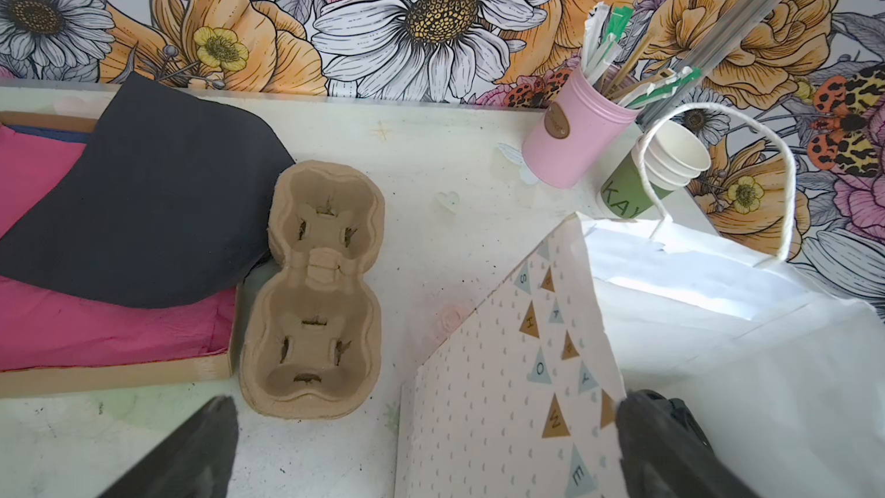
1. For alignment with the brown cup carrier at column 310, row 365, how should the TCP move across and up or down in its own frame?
Left 0.099 metres, down 0.183 metres
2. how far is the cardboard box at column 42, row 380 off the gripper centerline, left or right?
Left 0.256 metres
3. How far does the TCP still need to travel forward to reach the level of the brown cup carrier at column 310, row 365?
0.179 metres
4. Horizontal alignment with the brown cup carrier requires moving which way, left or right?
Left
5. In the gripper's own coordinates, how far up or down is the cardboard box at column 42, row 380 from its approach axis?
Down 0.132 metres
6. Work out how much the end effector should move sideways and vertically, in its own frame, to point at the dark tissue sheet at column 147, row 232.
Left 0.233 metres, down 0.085 metres
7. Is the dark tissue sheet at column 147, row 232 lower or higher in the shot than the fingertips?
Higher
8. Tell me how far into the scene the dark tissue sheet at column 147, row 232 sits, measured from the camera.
0.329 metres
